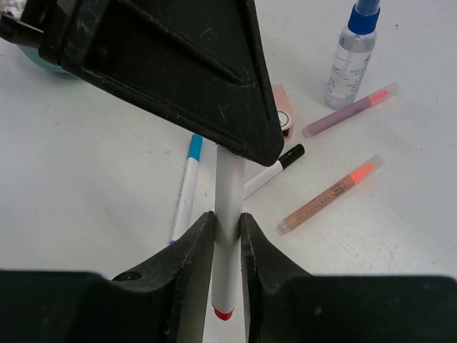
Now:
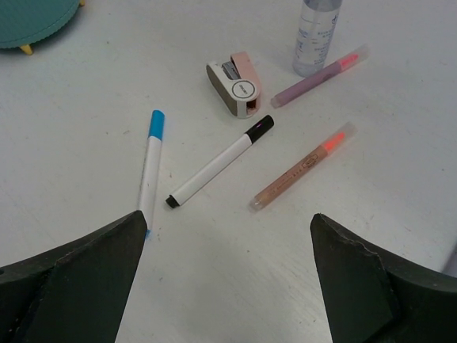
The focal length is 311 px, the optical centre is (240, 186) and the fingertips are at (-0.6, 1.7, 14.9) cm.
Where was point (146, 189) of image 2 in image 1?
[183, 206]
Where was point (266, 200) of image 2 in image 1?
[294, 223]
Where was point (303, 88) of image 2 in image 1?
[334, 120]
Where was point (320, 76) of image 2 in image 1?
[350, 109]
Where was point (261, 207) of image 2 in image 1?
[289, 230]
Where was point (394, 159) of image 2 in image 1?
[420, 192]
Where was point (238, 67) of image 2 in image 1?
[275, 99]
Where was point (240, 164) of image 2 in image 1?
[271, 188]
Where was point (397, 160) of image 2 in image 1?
[423, 193]
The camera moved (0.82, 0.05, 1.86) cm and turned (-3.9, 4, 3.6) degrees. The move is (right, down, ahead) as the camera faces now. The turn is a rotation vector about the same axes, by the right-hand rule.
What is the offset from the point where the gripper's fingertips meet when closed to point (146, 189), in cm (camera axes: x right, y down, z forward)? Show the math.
Match in image 1: (183, 206)
Lens distortion: small
Corrected for the turn = (183, 206) rotated by (3.9, -4, -3.6) degrees = (161, 189)
Disparity in x = 161 − 146 = 15 px
Pixels from centre = 161 − 240 = -79 px
Depth = (focal length × move right − pixels from centre × move ahead) ÷ disparity = (311 × 0.82 − (-79) × 1.86) ÷ 15 = (255.02 − (-146.94)) ÷ 15 = 401.96 ÷ 15 = 26.8 cm
Right of the camera = (x − centre x) × depth ÷ focal length = (146 − 240) × 26.8 ÷ 311 = -8.1 cm
Down from the camera = (y − centre y) × depth ÷ focal length = (189 − 186) × 26.8 ÷ 311 = 0.3 cm
From the fingertips = (right, down, depth) − fingertips = (-8.1, 0.3, 26.8) − (-0.6, 1.7, 14.9) = (-7.5, -1.4, 11.9) cm
Would closing now pinch that exact spot? no
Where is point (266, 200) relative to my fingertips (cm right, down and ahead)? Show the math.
Match in image 1: (294, 223)
Lens distortion: small
Corrected for the turn = (294, 223) rotated by (3.9, -4, -3.6) degrees = (273, 199)
Disparity in x = 273 − 266 = 7 px, too small to triangulate
Depth by eye ≈ 25.8 cm
Right of the camera = (x − centre x) × depth ÷ focal length = (266 − 240) × 25.8 ÷ 311 = 2.2 cm
Down from the camera = (y − centre y) × depth ÷ focal length = (200 − 186) × 25.8 ÷ 311 = 1.2 cm
From the fingertips = (right, down, depth) − fingertips = (2.2, 1.2, 25.8) − (-0.6, 1.7, 14.9) = (2.8, -0.5, 10.9) cm
Would closing now pinch that exact spot? no
